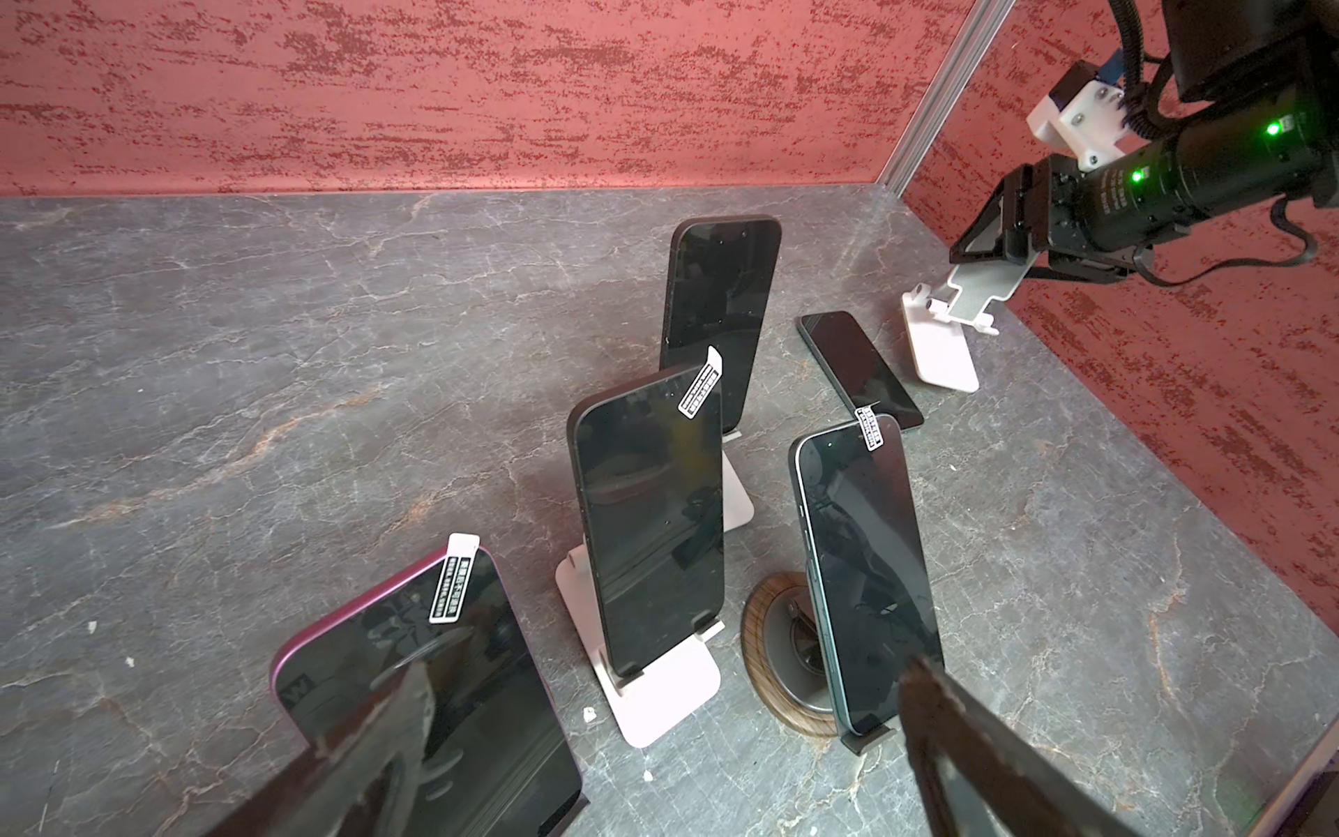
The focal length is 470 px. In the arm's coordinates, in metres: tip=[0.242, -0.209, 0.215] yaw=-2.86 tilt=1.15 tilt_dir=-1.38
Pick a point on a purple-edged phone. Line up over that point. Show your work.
Purple-edged phone: at (499, 786)
Spot straight below the gripper: (579, 770)
Error right in the image ≈ -0.037 m
Error up in the image ≈ -0.008 m
Image right, in the arm's axes = (cos(yaw), sin(yaw)) = (cos(-2.86), sin(-2.86)) = (-0.961, -0.278)
Image up, in the arm's axes = (-sin(yaw), cos(yaw)) = (0.278, -0.961)
Move = error right × image right + error up × image up = -0.037 × (-0.961, -0.278) + (-0.008) × (0.278, -0.961) = (0.033, 0.018) m
Goal = tip + move = (0.242, -0.209) + (0.033, 0.018) = (0.275, -0.191) m
Distance to move = √(0.033² + 0.018²) = 0.038 m
Lined up before moving (within 0.02 m)? 0.038 ≥ 0.02, so no
